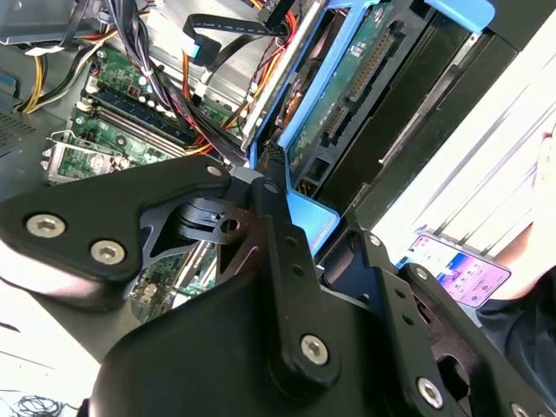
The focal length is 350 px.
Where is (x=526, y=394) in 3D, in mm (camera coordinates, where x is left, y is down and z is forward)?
(-60, 45, 81)

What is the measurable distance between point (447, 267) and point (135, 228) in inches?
18.46

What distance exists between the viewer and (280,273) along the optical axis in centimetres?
7.8

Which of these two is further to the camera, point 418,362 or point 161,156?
point 161,156

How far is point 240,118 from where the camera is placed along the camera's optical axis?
305 millimetres

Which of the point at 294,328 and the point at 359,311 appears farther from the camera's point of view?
the point at 359,311

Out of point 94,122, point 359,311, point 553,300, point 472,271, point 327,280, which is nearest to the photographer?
point 359,311

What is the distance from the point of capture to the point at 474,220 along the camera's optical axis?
0.434 m

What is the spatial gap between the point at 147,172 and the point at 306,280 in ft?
0.169

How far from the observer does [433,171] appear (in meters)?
0.400

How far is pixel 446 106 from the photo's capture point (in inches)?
7.57

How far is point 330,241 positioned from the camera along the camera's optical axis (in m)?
0.136

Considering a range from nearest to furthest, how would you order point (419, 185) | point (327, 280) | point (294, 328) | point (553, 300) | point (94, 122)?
point (294, 328) < point (327, 280) < point (94, 122) < point (419, 185) < point (553, 300)

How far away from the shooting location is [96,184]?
81 mm

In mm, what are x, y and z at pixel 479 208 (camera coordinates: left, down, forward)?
(-252, 1, 426)

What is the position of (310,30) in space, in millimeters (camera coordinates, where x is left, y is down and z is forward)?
(-19, -99, 193)

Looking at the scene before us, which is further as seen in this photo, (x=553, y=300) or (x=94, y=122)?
(x=553, y=300)

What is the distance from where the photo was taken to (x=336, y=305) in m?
0.087

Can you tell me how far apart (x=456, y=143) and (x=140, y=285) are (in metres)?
0.411

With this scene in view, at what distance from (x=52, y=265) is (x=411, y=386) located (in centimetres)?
6.9

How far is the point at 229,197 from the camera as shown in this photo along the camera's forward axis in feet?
0.358

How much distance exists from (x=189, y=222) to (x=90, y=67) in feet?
0.960

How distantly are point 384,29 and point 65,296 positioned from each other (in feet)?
0.456
